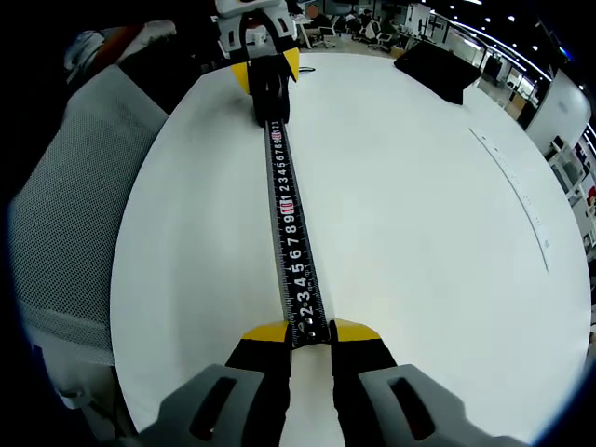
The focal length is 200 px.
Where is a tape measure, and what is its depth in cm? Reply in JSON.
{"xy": [299, 284], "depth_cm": 12.6}
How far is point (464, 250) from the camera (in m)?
0.144
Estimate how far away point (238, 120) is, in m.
0.238
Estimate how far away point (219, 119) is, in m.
0.245
